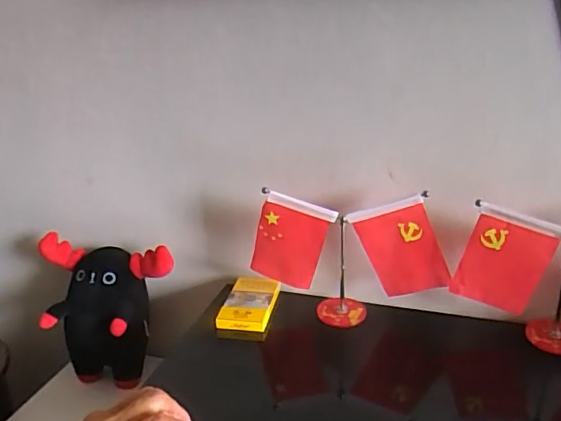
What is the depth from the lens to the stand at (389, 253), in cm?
60.0
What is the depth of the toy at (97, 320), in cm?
70.1
